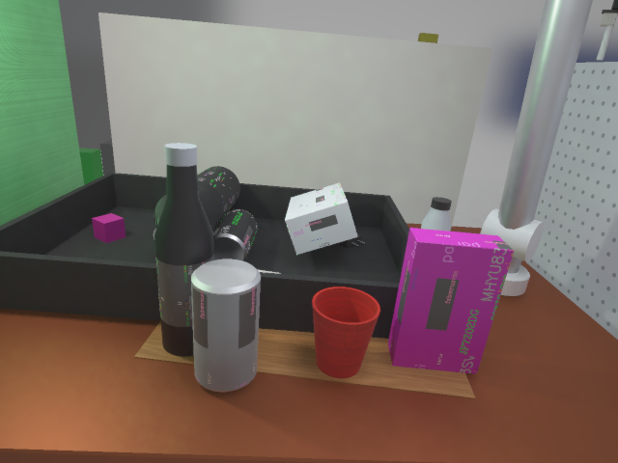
If you measured from the camera, how much farther would the spot at pixel (572, 314) be than the spot at pixel (202, 281) in millimetres? Just the number. 235
If you measured from the camera, how much farther would the spot at pixel (296, 99) be than the can near (235, 235) in millimetres? Just the number. 403
If you measured from the camera, how much farther would the spot at pixel (247, 109) be than the spot at pixel (269, 231) in millimetres? Just the number. 220
If you measured from the camera, how much farther would the spot at pixel (204, 156) be than the spot at pixel (467, 265) in millimetres? Just the number. 652
How far is the cup near (339, 337) from where the picture was taken in millimetres? Just the number. 402
